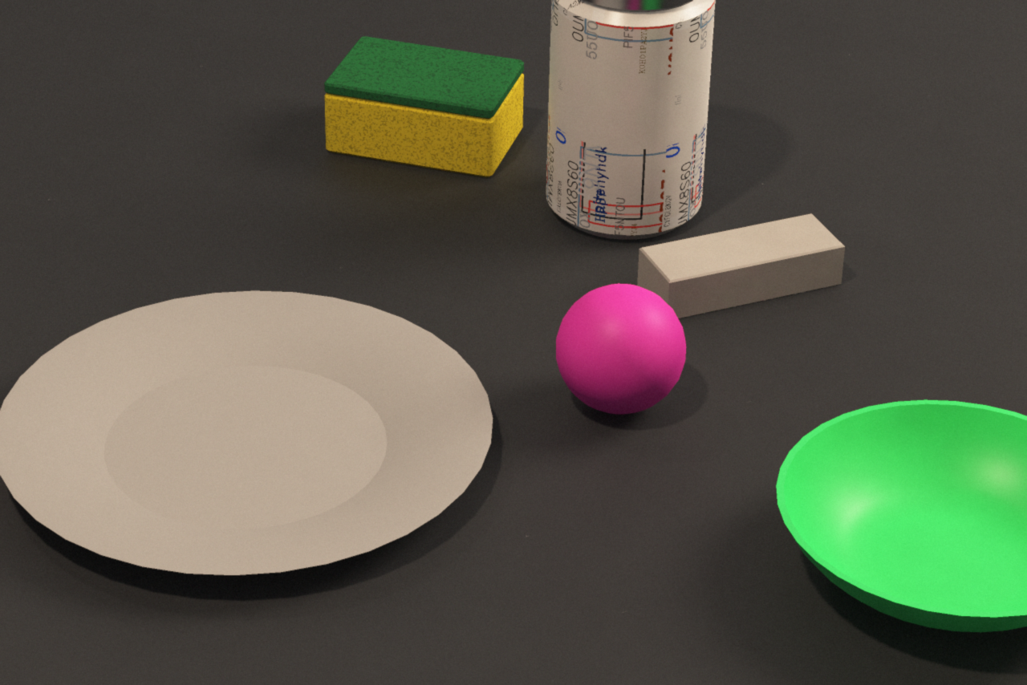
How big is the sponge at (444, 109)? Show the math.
True size ≈ 10.4 cm
Edges: (326, 91), (522, 121)
Apparent size = sqrt((522 - 326)^2 + (121 - 91)^2) = 198 px
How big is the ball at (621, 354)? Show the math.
True size ≈ 5.6 cm
Edges: (621, 284), (621, 413)
Apparent size = 413 - 284 = 129 px
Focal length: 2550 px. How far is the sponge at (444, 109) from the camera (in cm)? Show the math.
Depth = focal length * true size / apparent size = 2550 * 10.4 / 198 = 133.9 cm
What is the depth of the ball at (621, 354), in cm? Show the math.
Depth = focal length * true size / apparent size = 2550 * 5.6 / 129 = 110.7 cm
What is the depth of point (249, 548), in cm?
101.6
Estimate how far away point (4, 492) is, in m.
1.064
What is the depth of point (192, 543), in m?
1.019
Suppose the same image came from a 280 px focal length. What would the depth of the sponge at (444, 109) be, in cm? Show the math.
Depth = focal length * true size / apparent size = 280 * 10.4 / 198 = 14.7 cm
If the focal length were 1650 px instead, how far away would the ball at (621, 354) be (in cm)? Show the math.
Depth = focal length * true size / apparent size = 1650 * 5.6 / 129 = 71.6 cm
